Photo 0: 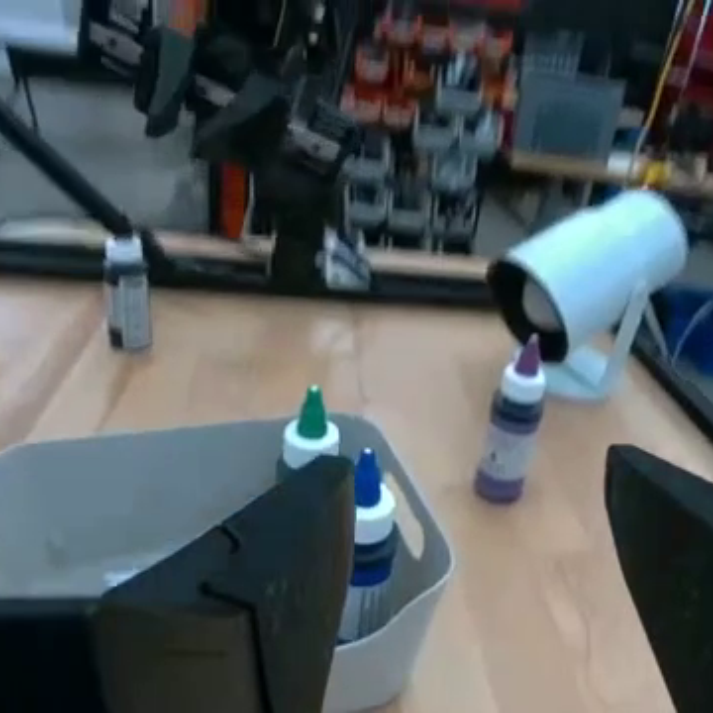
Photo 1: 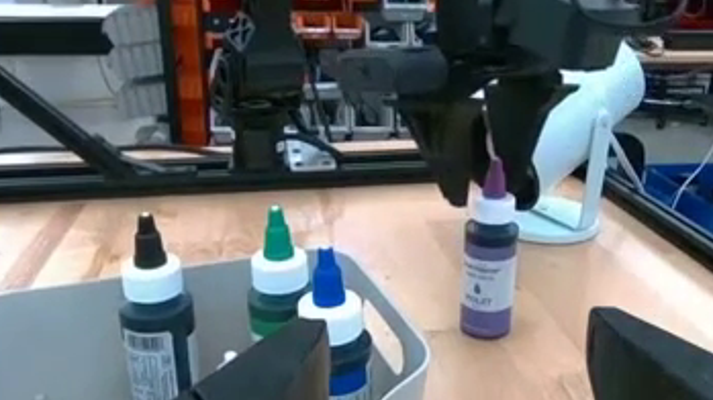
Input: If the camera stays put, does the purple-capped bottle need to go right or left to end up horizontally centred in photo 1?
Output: left
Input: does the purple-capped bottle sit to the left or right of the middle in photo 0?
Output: right
